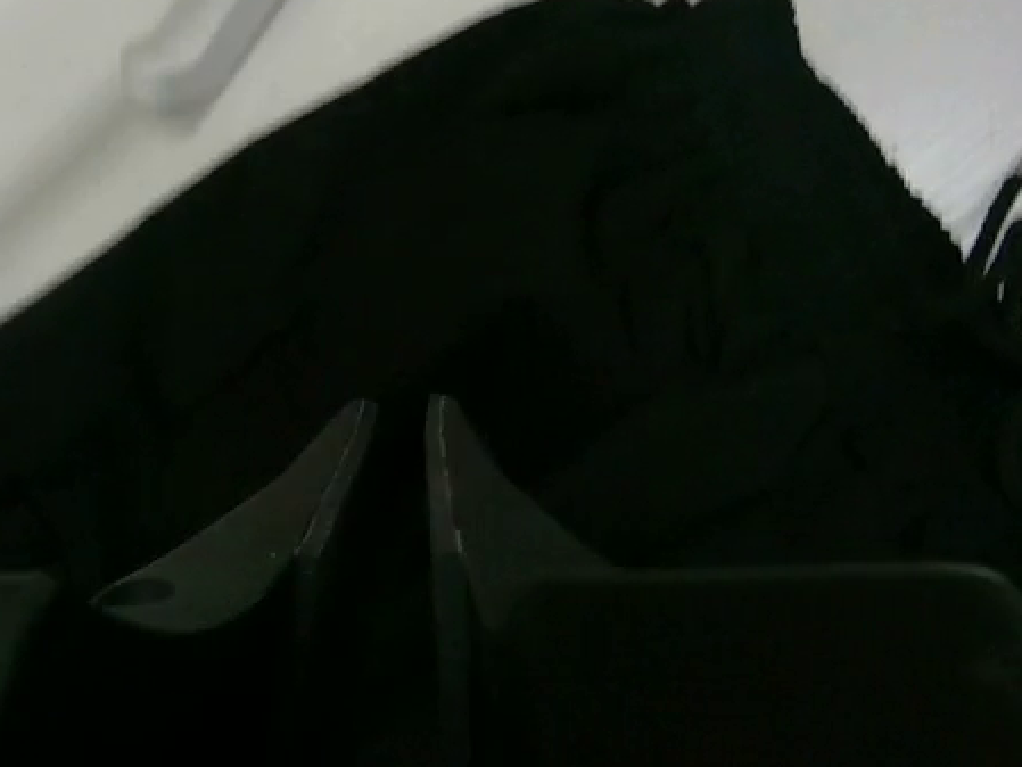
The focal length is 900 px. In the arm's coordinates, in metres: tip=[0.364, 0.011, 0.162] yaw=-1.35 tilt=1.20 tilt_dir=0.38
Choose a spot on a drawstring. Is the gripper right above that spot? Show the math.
Drawstring: pixel (1004, 258)
Going straight down, the gripper lands at: (566, 475)
Offset right in the image: about 0.118 m
Offset up in the image: about 0.056 m
Image right, in the arm's axes = (cos(yaw), sin(yaw)) = (cos(-1.35), sin(-1.35)) = (0.219, -0.976)
Image up, in the arm's axes = (-sin(yaw), cos(yaw)) = (0.976, 0.219)
Move = offset right * image right + offset up * image up = 0.118 * (0.219, -0.976) + 0.056 * (0.976, 0.219) = (0.080, -0.103) m
Target = tip + move = (0.364, 0.011) + (0.080, -0.103) = (0.444, -0.092) m
Distance to move = sqrt(0.080^2 + (-0.103)^2) = 0.130 m
Lined up (within 0.02 m)? 0.130 >= 0.02, so no
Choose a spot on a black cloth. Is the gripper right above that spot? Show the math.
Black cloth: pixel (604, 224)
Going straight down, the gripper lands at: (566, 475)
Offset right in the image: about 0.015 m
Offset up in the image: about 0.070 m
Image right, in the arm's axes = (cos(yaw), sin(yaw)) = (cos(-1.35), sin(-1.35)) = (0.219, -0.976)
Image up, in the arm's axes = (-sin(yaw), cos(yaw)) = (0.976, 0.219)
Move = offset right * image right + offset up * image up = 0.015 * (0.219, -0.976) + 0.070 * (0.976, 0.219) = (0.072, 0.001) m
Target = tip + move = (0.364, 0.011) + (0.072, 0.001) = (0.436, 0.012) m
Distance to move = sqrt(0.072^2 + 0.001^2) = 0.072 m
Lined up (within 0.02 m)? 0.072 >= 0.02, so no
